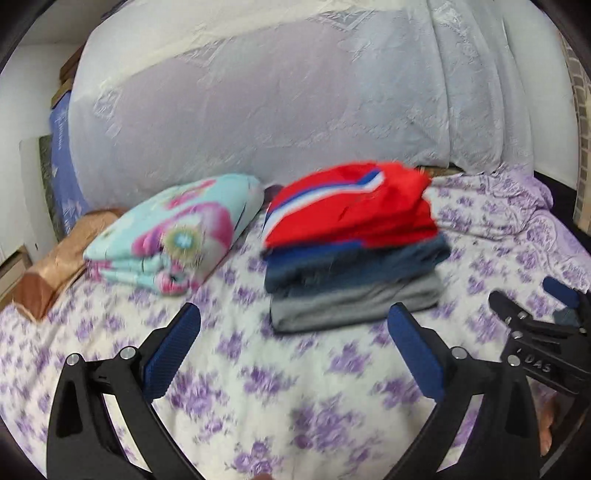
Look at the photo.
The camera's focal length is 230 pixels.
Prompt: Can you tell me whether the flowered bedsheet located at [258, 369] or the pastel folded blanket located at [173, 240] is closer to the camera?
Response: Of the flowered bedsheet located at [258, 369] and the pastel folded blanket located at [173, 240], the camera is closer to the flowered bedsheet.

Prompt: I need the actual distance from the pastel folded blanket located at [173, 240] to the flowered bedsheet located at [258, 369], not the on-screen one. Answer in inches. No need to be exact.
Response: The distance separating the pastel folded blanket located at [173, 240] and the flowered bedsheet located at [258, 369] is roughly 10in.

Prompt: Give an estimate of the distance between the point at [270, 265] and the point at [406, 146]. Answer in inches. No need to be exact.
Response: The segment joining the point at [270, 265] and the point at [406, 146] has a length of 21in.

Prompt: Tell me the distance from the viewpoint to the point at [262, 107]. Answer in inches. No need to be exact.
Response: Measured from the camera, the point at [262, 107] is 23in away.

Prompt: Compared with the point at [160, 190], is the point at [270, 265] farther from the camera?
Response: no

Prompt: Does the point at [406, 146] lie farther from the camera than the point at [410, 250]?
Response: yes

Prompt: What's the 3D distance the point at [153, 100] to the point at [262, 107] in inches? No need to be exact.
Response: The distance from the point at [153, 100] to the point at [262, 107] is 16in.

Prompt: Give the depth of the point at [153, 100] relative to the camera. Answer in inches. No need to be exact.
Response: In camera coordinates, the point at [153, 100] has a depth of 22in.

